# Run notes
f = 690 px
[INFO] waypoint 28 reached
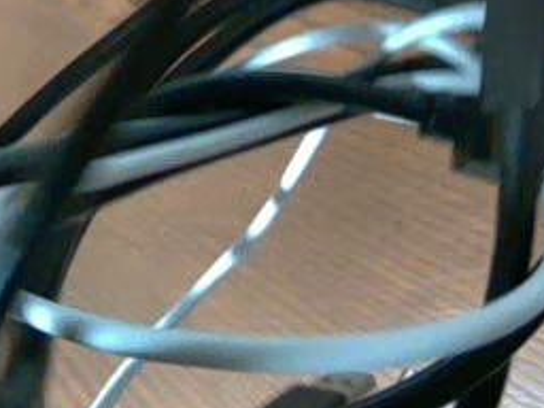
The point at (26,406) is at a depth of 8.5 cm.
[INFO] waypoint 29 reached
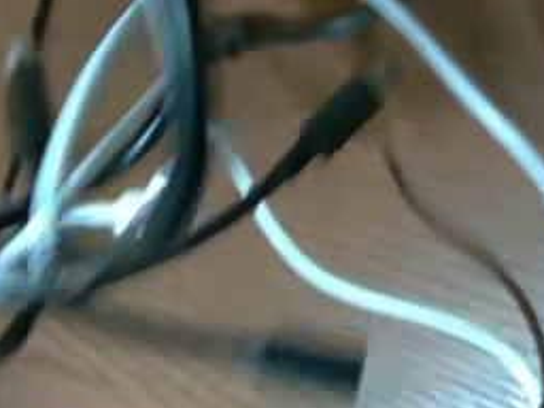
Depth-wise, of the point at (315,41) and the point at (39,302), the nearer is the point at (315,41).
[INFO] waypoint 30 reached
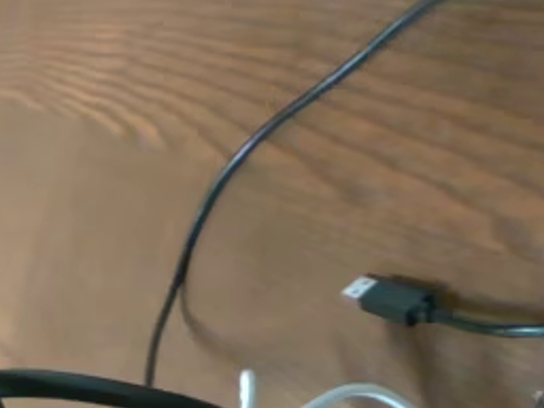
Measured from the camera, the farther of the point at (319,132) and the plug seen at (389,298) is the point at (319,132).
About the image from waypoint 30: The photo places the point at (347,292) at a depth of 28.3 cm.
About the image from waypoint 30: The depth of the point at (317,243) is 31.0 cm.
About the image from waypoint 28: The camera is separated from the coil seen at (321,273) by 25.3 cm.
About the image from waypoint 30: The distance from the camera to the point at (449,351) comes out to 24.4 cm.
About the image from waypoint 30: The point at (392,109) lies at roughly 29.7 cm from the camera.
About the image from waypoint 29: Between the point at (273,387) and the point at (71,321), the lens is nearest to the point at (273,387).
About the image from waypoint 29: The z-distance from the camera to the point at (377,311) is 21.3 cm.
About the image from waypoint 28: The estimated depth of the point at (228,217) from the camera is 28.9 cm.
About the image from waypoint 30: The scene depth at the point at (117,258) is 44.1 cm.
